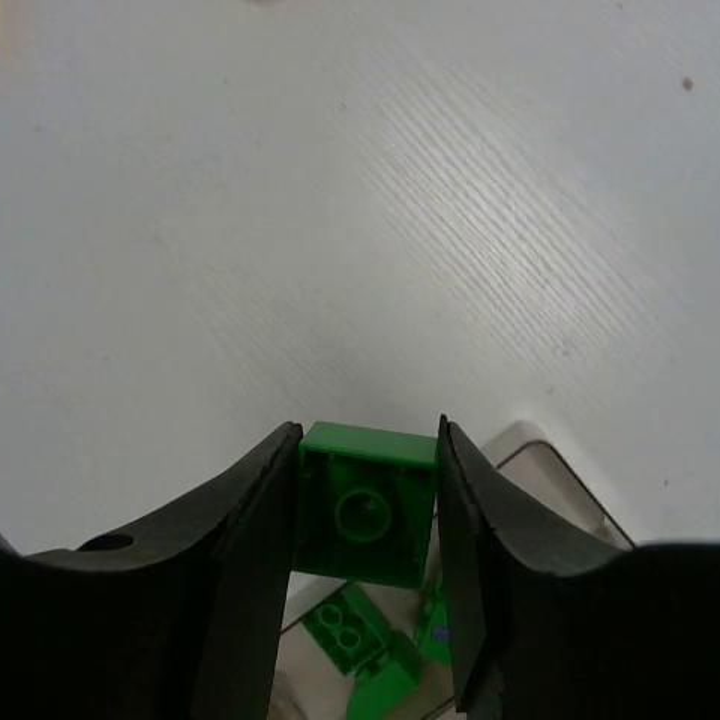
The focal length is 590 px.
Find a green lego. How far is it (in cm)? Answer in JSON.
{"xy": [350, 629], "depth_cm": 32.7}
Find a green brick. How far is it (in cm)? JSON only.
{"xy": [389, 678], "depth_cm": 31.6}
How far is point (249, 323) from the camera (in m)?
0.346
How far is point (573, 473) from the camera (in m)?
0.332
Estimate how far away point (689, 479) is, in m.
0.326
